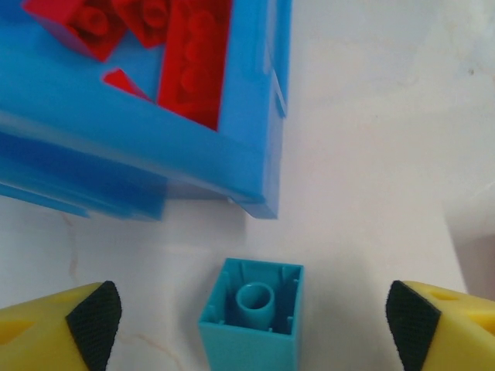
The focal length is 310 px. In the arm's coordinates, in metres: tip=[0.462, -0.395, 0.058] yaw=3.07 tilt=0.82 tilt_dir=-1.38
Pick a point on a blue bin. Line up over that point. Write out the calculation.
Blue bin: at (259, 108)
Going straight down, the gripper lands at: (264, 297)
Gap right in the picture ≈ 0.009 m
Gap up in the picture ≈ 0.053 m
Picture right, in the arm's axes = (cos(yaw), sin(yaw)) = (cos(3.07), sin(3.07)) = (-0.997, 0.072)
Picture up, in the arm's axes = (-sin(yaw), cos(yaw)) = (-0.072, -0.997)
Move = gap right × picture right + gap up × picture up = 0.009 × (-0.997, 0.072) + 0.053 × (-0.072, -0.997) = (-0.013, -0.052) m
New position = tip + move = (0.462, -0.395) + (-0.013, -0.052) = (0.449, -0.447) m
Distance to move = √((-0.013)² + (-0.052)²) = 0.054 m
Lined up to begin with (within 0.02 m)? 0.054 ≥ 0.02, so no
